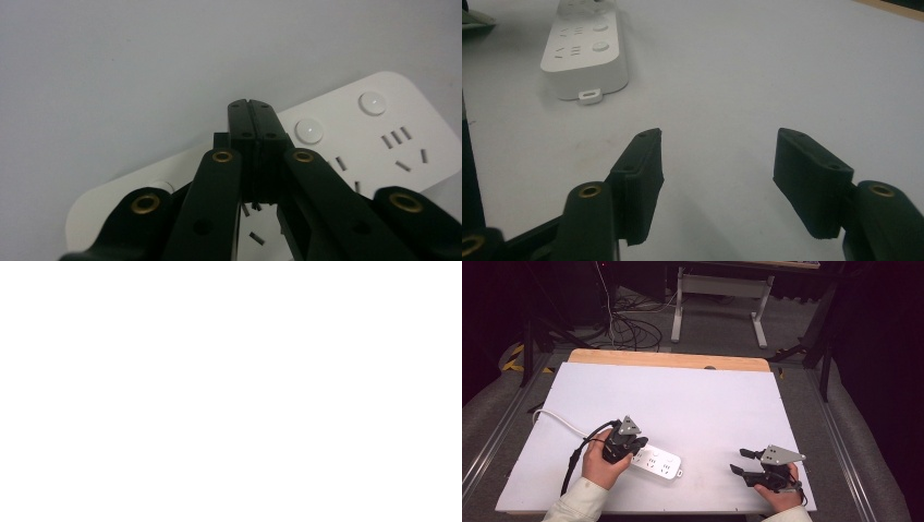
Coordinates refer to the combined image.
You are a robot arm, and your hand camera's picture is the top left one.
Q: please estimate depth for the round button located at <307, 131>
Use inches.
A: 5.0
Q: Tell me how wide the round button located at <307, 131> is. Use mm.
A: 16
